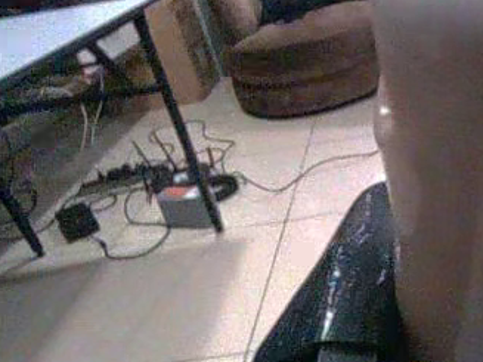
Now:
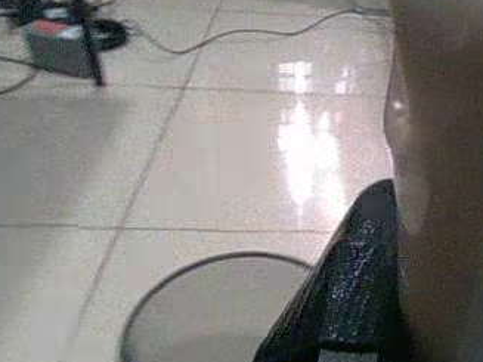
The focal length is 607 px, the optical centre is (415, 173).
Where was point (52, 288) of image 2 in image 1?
out of view
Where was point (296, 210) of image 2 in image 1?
hidden
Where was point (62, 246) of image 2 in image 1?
out of view
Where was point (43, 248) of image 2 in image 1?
out of view
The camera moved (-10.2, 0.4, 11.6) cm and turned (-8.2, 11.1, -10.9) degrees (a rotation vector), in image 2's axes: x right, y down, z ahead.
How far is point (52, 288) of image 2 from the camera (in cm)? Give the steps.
Match in image 1: out of view, so can't triangulate
Depth ≈ 89.6 cm
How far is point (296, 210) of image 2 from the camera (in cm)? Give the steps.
Match in image 1: hidden, so can't triangulate
Depth ≈ 109.2 cm
